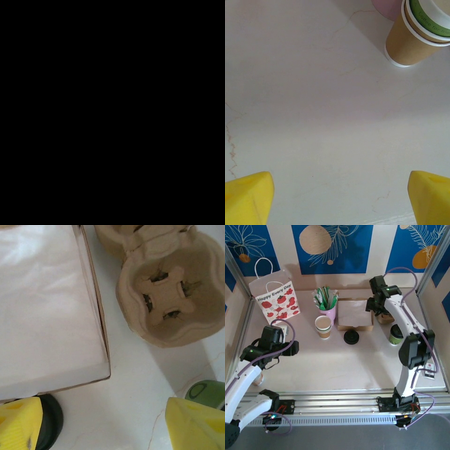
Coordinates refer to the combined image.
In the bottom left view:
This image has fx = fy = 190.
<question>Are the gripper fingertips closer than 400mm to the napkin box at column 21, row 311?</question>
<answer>Yes</answer>
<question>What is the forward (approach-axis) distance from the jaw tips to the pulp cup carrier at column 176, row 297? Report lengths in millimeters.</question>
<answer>153mm</answer>
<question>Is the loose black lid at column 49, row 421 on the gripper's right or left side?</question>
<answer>Left</answer>
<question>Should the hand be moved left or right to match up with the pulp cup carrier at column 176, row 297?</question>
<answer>Right</answer>
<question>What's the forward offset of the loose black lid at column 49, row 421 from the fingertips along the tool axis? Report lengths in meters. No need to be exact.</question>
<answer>0.10m</answer>
